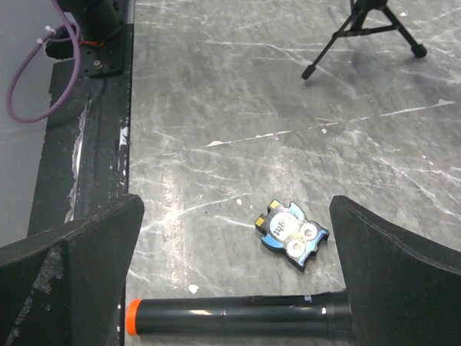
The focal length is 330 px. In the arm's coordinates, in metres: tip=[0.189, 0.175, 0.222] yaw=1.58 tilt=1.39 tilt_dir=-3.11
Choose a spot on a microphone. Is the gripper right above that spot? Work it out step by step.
Microphone: pixel (290, 316)
Going straight down, the gripper lands at: (260, 285)
Offset right in the image ~ 0.029 m
Offset up in the image ~ -0.031 m
Image right, in the arm's axes = (cos(yaw), sin(yaw)) = (cos(1.58), sin(1.58)) = (-0.009, 1.000)
Image up, in the arm's axes = (-sin(yaw), cos(yaw)) = (-1.000, -0.009)
Move = offset right * image right + offset up * image up = 0.029 * (-0.009, 1.000) + (-0.031) * (-1.000, -0.009) = (0.031, 0.029) m
New position = tip + move = (0.189, 0.175) + (0.031, 0.029) = (0.220, 0.204) m
Distance to move = sqrt(0.031**2 + 0.029**2) = 0.042 m
Lined up (within 0.02 m)? 0.042 >= 0.02, so no
